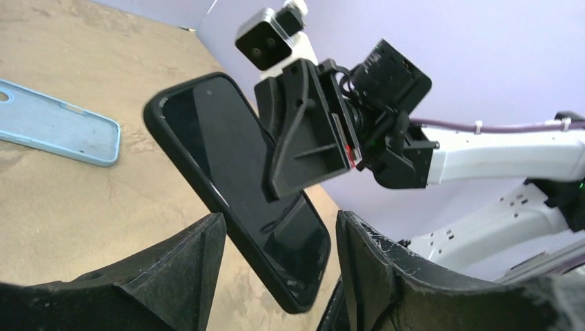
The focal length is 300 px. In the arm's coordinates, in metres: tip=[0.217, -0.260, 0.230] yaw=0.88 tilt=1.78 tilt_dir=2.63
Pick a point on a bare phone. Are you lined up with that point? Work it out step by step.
Bare phone: pixel (201, 122)
Where the gripper would land if lowered straight down: (252, 243)
Gap right in the picture ≈ -0.056 m
Gap up in the picture ≈ 0.035 m
Picture right, in the arm's axes = (cos(yaw), sin(yaw)) = (cos(0.88), sin(0.88)) = (0.637, 0.771)
Picture up, in the arm's axes = (-sin(yaw), cos(yaw)) = (-0.771, 0.637)
Move = gap right × picture right + gap up × picture up = -0.056 × (0.637, 0.771) + 0.035 × (-0.771, 0.637) = (-0.063, -0.021) m
Goal = tip + move = (0.217, -0.260) + (-0.063, -0.021) = (0.154, -0.281) m
Distance to move = √((-0.063)² + (-0.021)²) = 0.066 m
Lined up (within 0.02 m)? 0.066 ≥ 0.02, so no
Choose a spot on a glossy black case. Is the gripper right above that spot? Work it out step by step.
Glossy black case: pixel (163, 134)
Where the gripper would land if lowered straight down: (252, 243)
Gap right in the picture ≈ -0.067 m
Gap up in the picture ≈ 0.013 m
Picture right, in the arm's axes = (cos(yaw), sin(yaw)) = (cos(0.88), sin(0.88)) = (0.637, 0.771)
Picture up, in the arm's axes = (-sin(yaw), cos(yaw)) = (-0.771, 0.637)
Move = gap right × picture right + gap up × picture up = -0.067 × (0.637, 0.771) + 0.013 × (-0.771, 0.637) = (-0.053, -0.043) m
Goal = tip + move = (0.217, -0.260) + (-0.053, -0.043) = (0.164, -0.303) m
Distance to move = √((-0.053)² + (-0.043)²) = 0.068 m
Lined up (within 0.02 m)? 0.068 ≥ 0.02, so no
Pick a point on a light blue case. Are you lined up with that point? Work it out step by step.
Light blue case: pixel (45, 124)
Where the gripper would land if lowered straight down: (252, 243)
Gap right in the picture ≈ -0.183 m
Gap up in the picture ≈ 0.194 m
Picture right, in the arm's axes = (cos(yaw), sin(yaw)) = (cos(0.88), sin(0.88)) = (0.637, 0.771)
Picture up, in the arm's axes = (-sin(yaw), cos(yaw)) = (-0.771, 0.637)
Move = gap right × picture right + gap up × picture up = -0.183 × (0.637, 0.771) + 0.194 × (-0.771, 0.637) = (-0.266, -0.018) m
Goal = tip + move = (0.217, -0.260) + (-0.266, -0.018) = (-0.049, -0.278) m
Distance to move = √((-0.266)² + (-0.018)²) = 0.267 m
Lined up (within 0.02 m)? 0.267 ≥ 0.02, so no
